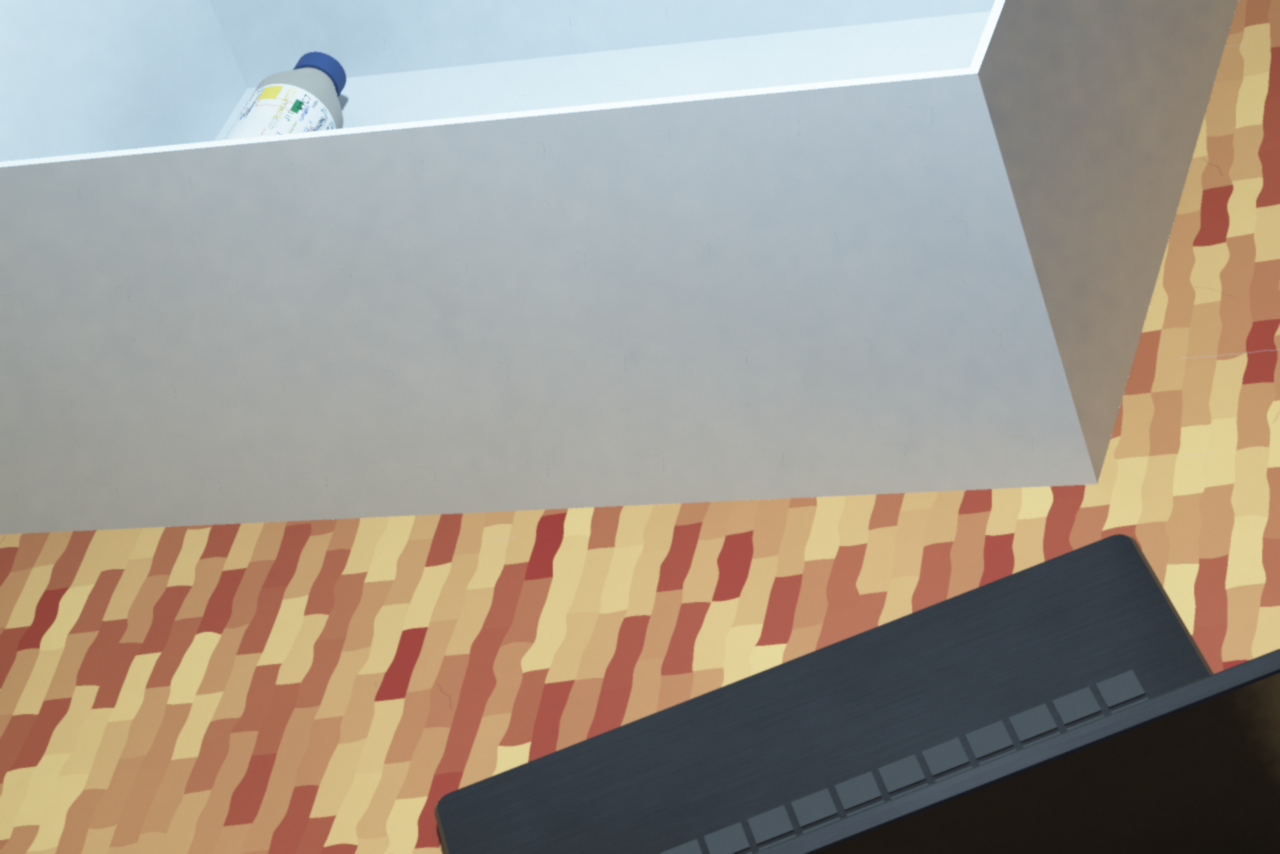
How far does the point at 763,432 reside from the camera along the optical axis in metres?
1.59

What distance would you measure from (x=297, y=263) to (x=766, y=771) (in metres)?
0.34

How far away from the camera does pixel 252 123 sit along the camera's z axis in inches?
75.93

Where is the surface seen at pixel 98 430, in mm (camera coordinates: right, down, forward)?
(-264, 2, 1717)

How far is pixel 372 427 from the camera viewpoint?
166.2cm

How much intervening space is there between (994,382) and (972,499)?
0.214ft

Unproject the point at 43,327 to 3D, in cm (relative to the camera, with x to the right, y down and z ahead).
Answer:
(-28.5, -4.7, 168.2)

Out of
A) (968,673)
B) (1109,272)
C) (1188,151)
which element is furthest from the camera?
(1188,151)

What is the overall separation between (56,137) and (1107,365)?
62.1 cm

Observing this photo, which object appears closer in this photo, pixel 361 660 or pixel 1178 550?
pixel 1178 550

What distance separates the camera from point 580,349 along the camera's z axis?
159.1cm

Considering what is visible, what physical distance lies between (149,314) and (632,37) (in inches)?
16.64

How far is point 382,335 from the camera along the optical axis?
1.62 metres

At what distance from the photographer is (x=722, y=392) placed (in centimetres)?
158.3

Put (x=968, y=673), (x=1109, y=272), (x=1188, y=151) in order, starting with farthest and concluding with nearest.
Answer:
(x=1188, y=151) → (x=1109, y=272) → (x=968, y=673)

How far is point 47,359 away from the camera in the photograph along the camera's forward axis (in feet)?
5.56

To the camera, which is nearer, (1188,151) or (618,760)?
(618,760)

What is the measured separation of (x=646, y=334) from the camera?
61.96 inches

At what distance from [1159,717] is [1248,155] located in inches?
24.39

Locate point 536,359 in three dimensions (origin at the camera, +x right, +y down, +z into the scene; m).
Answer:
(-0.047, -0.031, 1.603)

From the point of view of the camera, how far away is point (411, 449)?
1.66 metres

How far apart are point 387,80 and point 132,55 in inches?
6.07
